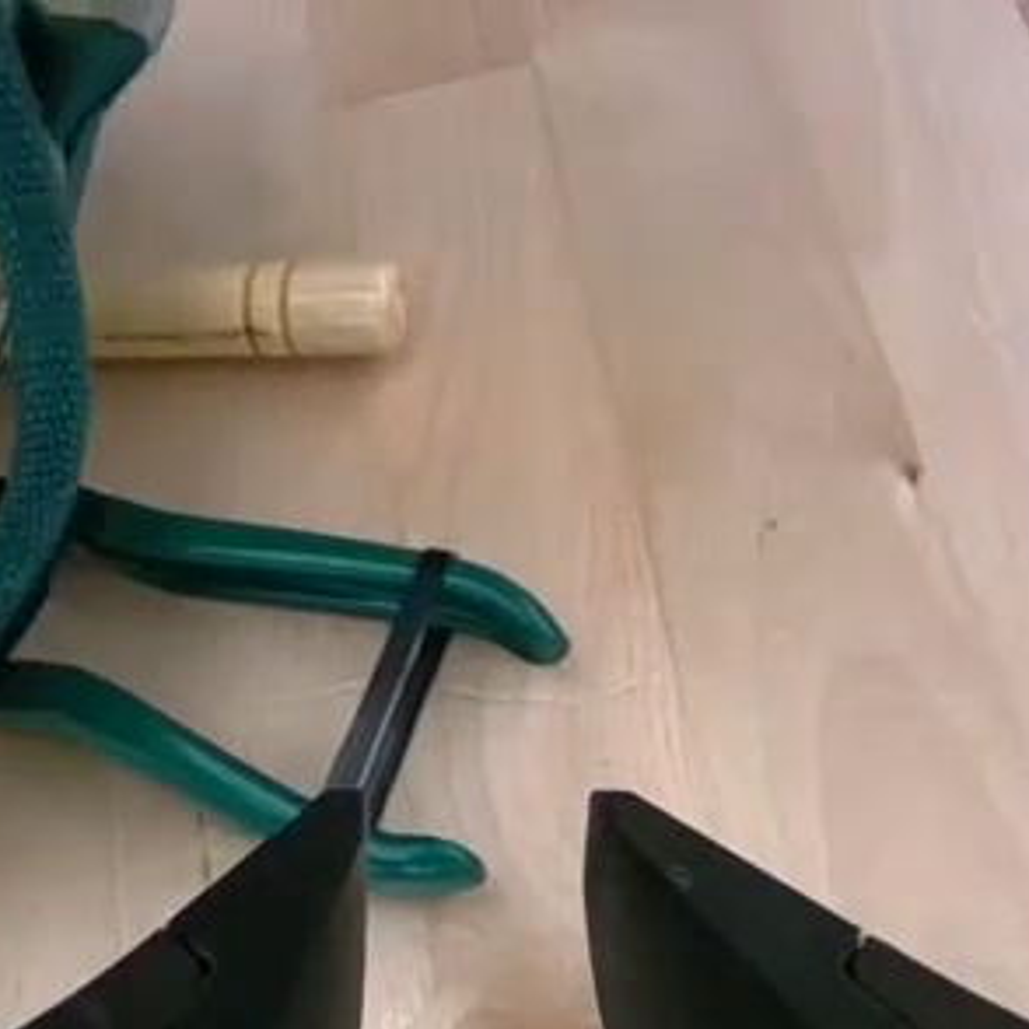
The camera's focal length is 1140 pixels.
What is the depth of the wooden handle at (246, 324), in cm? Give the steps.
Actual span ≈ 1.8 cm
Edges: (246, 267), (246, 358)
Apparent span = 358 - 267 = 91 px
Distance from the camera = focal length * actual span / apparent span = 1140 * 1.8 / 91 = 22.5 cm
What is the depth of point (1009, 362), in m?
0.198
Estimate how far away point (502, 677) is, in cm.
19.1
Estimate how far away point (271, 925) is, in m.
0.075
